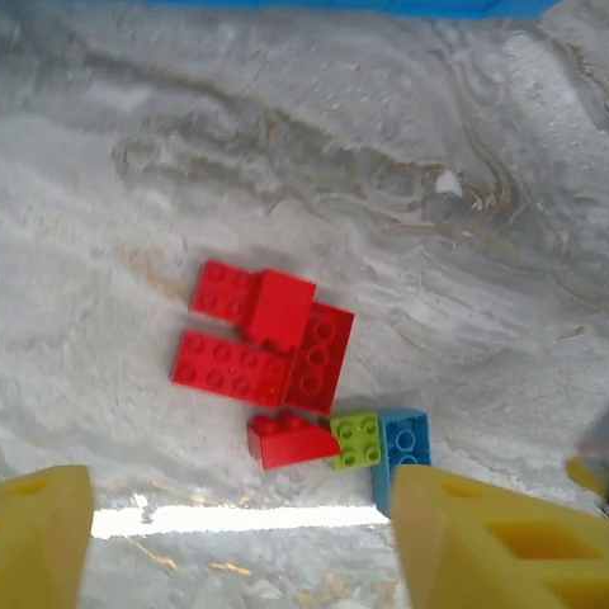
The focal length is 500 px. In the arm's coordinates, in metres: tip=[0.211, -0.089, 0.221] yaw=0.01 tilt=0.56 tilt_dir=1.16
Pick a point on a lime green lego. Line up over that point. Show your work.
Lime green lego: at (357, 434)
Spot straight below the gripper: (155, 384)
Gap right in the image ~ 0.121 m
Gap up in the image ~ -0.031 m
Image right, in the arm's axes = (cos(yaw), sin(yaw)) = (cos(0.01), sin(0.01)) = (1.000, 0.010)
Image up, in the arm's axes = (-sin(yaw), cos(yaw)) = (-0.010, 1.000)
Move = gap right * image right + gap up * image up = 0.121 * (1.000, 0.010) + (-0.031) * (-0.010, 1.000) = (0.121, -0.030) m
Target = tip + move = (0.211, -0.089) + (0.121, -0.030) = (0.332, -0.119) m
Length of the move = sqrt(0.121**2 + (-0.030)**2) = 0.125 m
Lined up already (within 0.02 m)? 0.125 >= 0.02, so no
